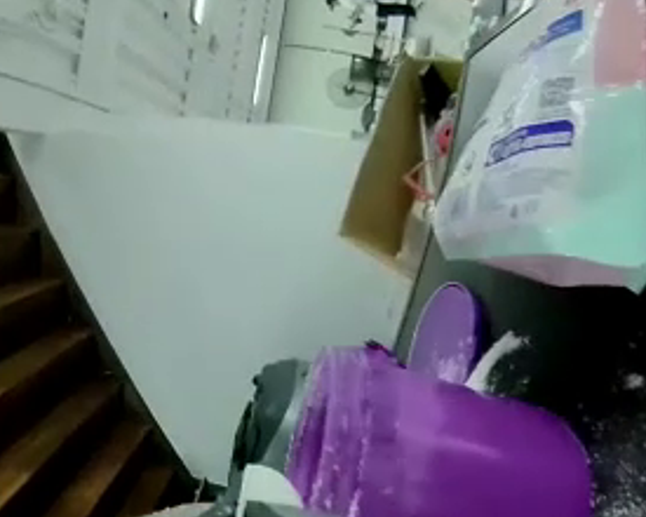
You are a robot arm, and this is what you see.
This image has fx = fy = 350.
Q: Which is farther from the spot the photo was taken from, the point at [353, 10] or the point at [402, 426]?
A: point at [353, 10]
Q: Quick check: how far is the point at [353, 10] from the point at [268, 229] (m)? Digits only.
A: 5.73
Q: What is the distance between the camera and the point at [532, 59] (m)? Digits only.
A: 0.23
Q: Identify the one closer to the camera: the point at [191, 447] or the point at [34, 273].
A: point at [34, 273]
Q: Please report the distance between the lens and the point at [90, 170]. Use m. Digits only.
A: 1.39
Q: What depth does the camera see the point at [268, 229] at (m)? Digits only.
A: 1.48
